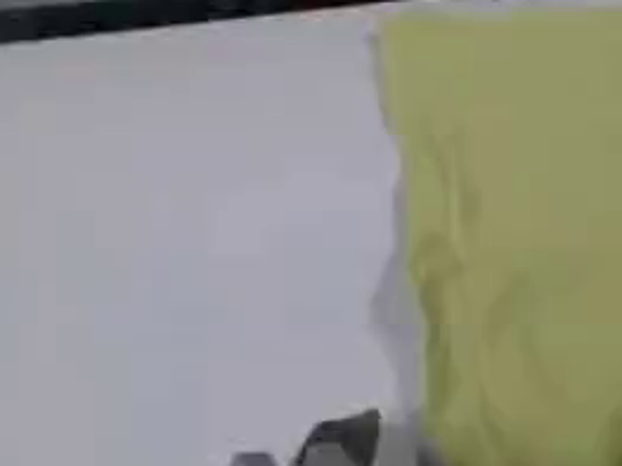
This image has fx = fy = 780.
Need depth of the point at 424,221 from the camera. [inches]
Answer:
Depth: 12.7 inches.
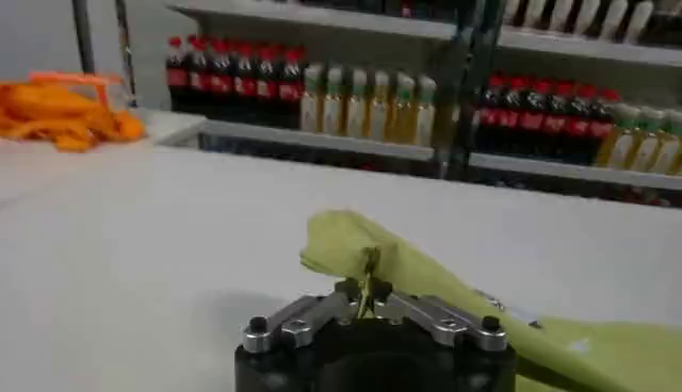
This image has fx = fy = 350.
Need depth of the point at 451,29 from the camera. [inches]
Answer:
Depth: 38.9 inches.
